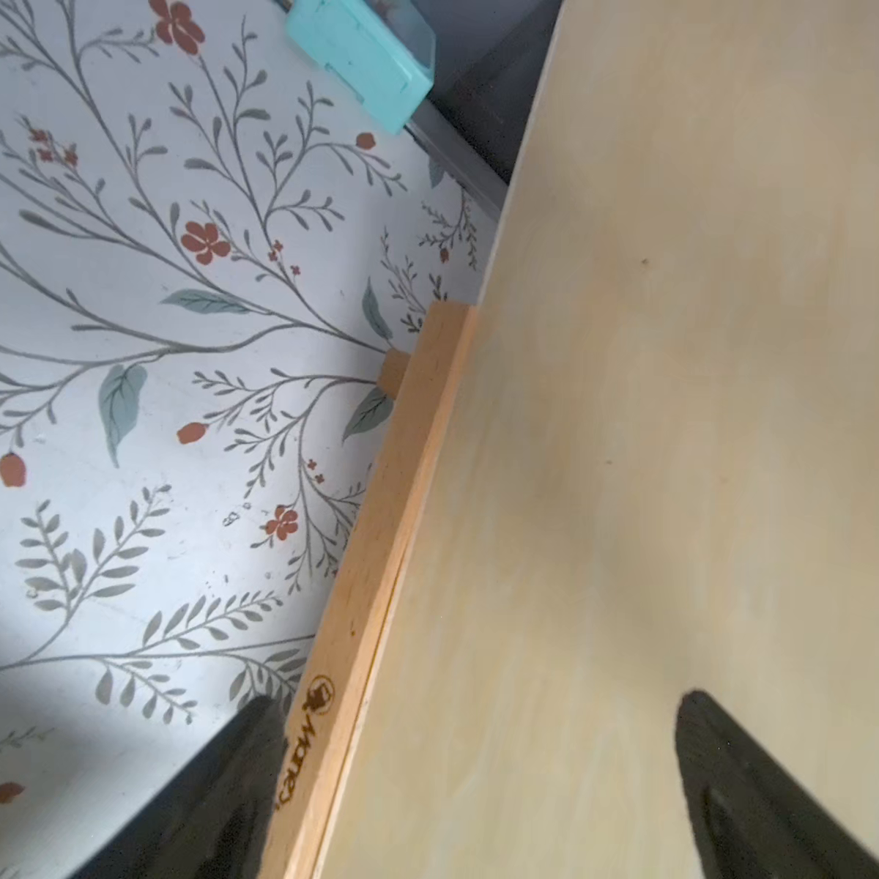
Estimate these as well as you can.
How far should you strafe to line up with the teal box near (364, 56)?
left: 48 mm
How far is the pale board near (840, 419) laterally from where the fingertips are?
right: 103 mm
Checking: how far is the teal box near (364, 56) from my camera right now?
215 mm
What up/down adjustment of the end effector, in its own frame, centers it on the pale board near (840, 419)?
up: 30 mm
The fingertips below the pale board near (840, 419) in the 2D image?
yes
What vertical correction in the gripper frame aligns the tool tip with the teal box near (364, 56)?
up: 130 mm
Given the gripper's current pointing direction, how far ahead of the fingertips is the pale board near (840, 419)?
65 mm
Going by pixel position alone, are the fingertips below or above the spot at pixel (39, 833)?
above
